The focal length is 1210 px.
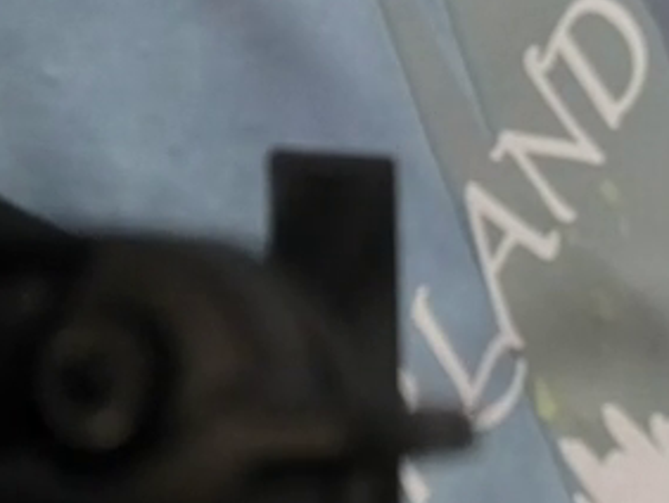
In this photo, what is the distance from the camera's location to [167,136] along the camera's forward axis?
6.49 inches

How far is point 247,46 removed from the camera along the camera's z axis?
167 millimetres

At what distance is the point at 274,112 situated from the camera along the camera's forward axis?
16.5cm

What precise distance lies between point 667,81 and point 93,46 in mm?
81

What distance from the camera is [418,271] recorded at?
0.534ft

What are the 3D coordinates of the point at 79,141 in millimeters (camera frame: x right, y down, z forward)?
(-35, -15, 165)

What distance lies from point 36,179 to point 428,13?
5.9 centimetres

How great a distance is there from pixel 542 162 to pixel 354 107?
27mm

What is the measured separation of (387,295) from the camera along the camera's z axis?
9.3 cm

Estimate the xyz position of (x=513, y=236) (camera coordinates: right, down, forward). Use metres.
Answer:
(0.024, -0.002, 0.164)

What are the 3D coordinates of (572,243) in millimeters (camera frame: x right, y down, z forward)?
(32, -1, 164)

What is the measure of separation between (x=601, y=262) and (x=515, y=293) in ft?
0.041

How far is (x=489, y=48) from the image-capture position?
0.548 ft

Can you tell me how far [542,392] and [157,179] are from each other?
0.059 metres

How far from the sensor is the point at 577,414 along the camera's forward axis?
161 mm

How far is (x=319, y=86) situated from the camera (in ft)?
0.545

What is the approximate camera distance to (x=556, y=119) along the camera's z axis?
0.166 m
